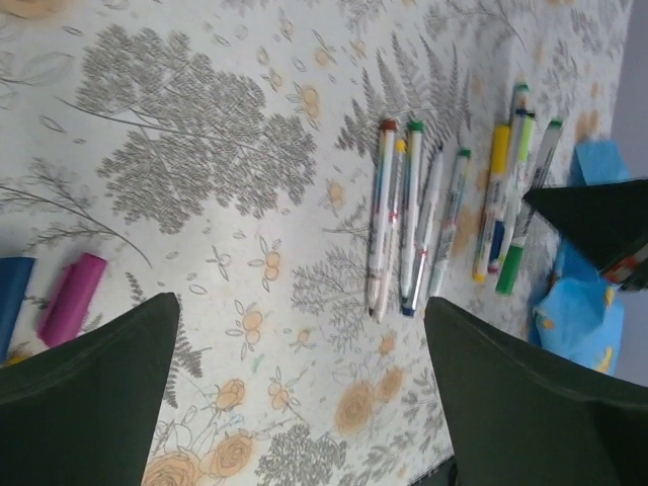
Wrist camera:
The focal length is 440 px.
Input: Distance between the pens at [406, 224] and the spot at pixel [131, 24] please
Output: My estimate is 21.6 cm.
Input: Distance between the spot at pixel [585, 152] and the spot at pixel [188, 362] please
Output: My estimate is 51.7 cm.
Input: Distance between the spot at pixel [218, 430] and the spot at pixel [386, 247] please
Output: My estimate is 15.8 cm.
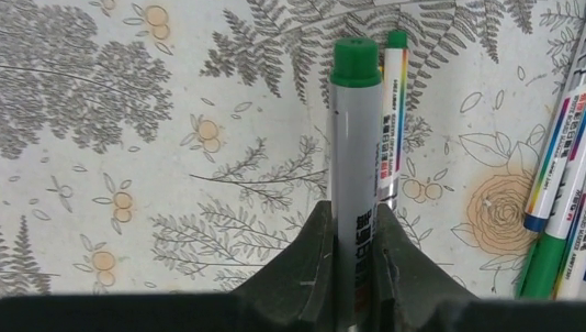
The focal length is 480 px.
Input: Distance between the grey-white pen at [356, 129] and the spot at pixel [24, 243] please
Output: My estimate is 24.3 cm.
Input: Distance between the spot at pixel [53, 173] and the spot at pixel [165, 118] please
Output: My estimate is 7.0 cm.
Input: Distance between the spot at pixel [109, 85] and the spot at pixel [280, 155] please
Output: My estimate is 9.3 cm.
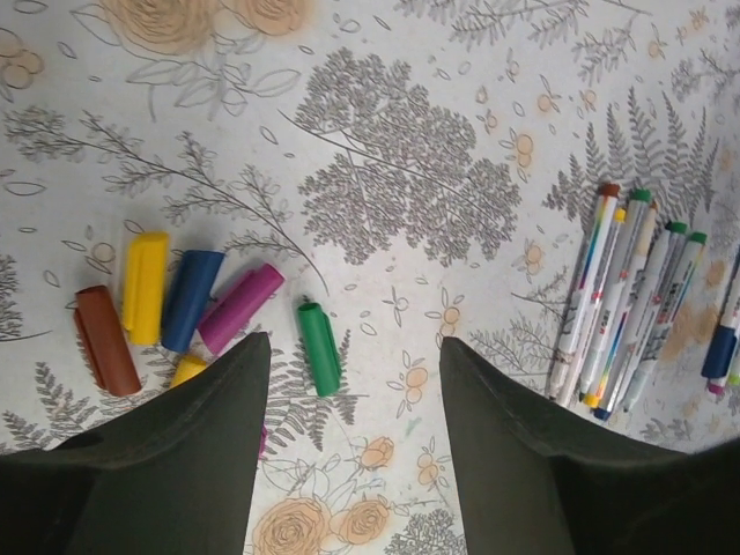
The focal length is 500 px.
Input: Distance between the loose caps at [189, 298] and the spot at pixel [708, 73] please
Output: My estimate is 33.6 cm.
Input: Distance between the green cap at [318, 347] and the spot at pixel [239, 309] please
Output: My estimate is 3.9 cm.
Input: Distance between the spot at pixel [656, 386] and the spot at pixel [437, 246] please
Output: My estimate is 22.5 cm.
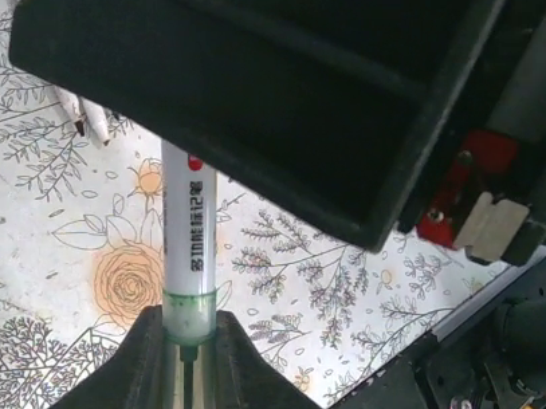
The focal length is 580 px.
Input: Distance between the spot at pixel [22, 129] and the spot at pixel [348, 272] please
Output: My estimate is 20.1 cm.
Input: Distance between the spot at pixel [226, 209] and the spot at pixel [541, 74] please
Output: My estimate is 23.6 cm.
Input: Distance between the spot at pixel [299, 326] and the spot at pixel [333, 189] please
Output: My estimate is 23.3 cm.
